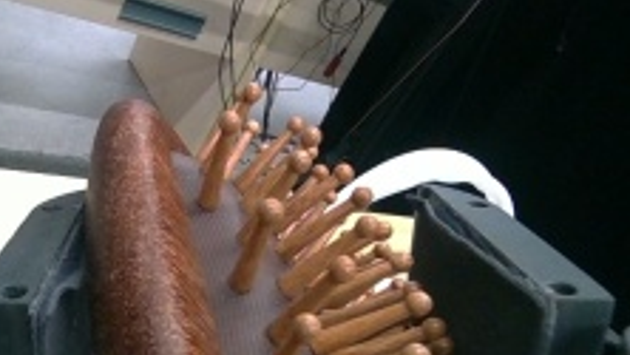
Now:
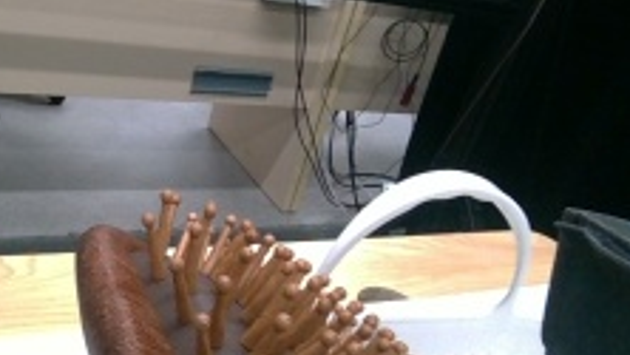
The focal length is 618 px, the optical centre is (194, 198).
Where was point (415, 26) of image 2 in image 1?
[353, 0]
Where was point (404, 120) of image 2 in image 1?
[323, 91]
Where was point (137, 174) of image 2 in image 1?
[46, 94]
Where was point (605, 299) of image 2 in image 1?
on the gripper
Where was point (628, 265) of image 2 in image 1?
on the gripper
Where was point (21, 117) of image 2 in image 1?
out of view
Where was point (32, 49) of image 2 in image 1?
out of view
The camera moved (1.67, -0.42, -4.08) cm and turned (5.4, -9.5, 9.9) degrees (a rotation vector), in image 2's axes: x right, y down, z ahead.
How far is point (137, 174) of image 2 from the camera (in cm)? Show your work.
In image 1: (46, 94)
Lens distortion: small
Without the rotation = (46, 94) rotated by (-5.4, 9.5, -9.9) degrees = (142, 172)
Parallax in x = 142 − 137 = 5 px, too small to triangulate
Depth by eye ≈ 178.0 cm
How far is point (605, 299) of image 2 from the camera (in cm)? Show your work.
In image 1: it moves with the camera, so can't triangulate
Depth by eye ≈ 8.1 cm
